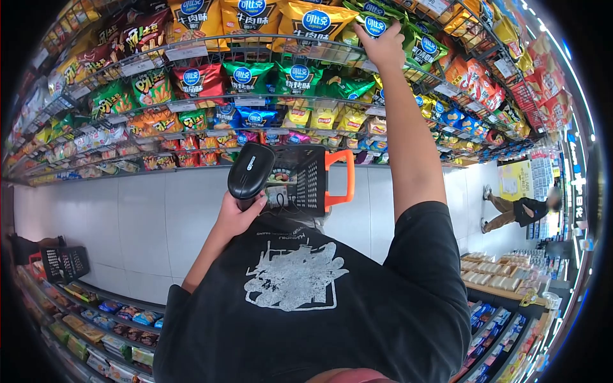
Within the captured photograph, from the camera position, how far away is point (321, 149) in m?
1.032

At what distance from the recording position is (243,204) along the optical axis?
1.186ft

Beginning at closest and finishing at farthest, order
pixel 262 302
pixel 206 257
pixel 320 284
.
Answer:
pixel 262 302 → pixel 320 284 → pixel 206 257

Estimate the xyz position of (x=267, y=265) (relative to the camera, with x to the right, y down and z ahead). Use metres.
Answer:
(-0.058, 0.134, 0.329)

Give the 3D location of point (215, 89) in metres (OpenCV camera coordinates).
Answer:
(-0.275, -0.327, 0.533)

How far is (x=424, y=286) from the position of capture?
19.7 cm

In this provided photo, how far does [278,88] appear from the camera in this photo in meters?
0.595

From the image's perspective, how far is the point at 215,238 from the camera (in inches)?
14.29

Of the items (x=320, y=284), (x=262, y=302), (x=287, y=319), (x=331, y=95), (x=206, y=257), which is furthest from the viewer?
(x=331, y=95)

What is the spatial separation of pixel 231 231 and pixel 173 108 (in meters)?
0.487

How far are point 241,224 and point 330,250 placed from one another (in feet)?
0.585

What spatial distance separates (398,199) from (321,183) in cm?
72.5

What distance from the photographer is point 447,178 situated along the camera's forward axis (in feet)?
6.050

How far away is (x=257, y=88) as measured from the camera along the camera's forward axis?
54.1 cm

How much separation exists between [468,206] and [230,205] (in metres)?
2.839

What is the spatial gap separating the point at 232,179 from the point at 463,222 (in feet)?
9.044

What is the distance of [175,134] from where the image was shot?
729mm

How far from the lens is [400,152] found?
0.313m

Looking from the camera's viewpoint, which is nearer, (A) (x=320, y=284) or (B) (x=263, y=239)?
(A) (x=320, y=284)

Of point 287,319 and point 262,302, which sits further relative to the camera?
point 262,302

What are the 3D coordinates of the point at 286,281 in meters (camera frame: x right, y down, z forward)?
(-0.022, 0.147, 0.292)

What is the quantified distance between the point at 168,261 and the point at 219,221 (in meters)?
1.306

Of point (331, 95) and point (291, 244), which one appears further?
point (331, 95)
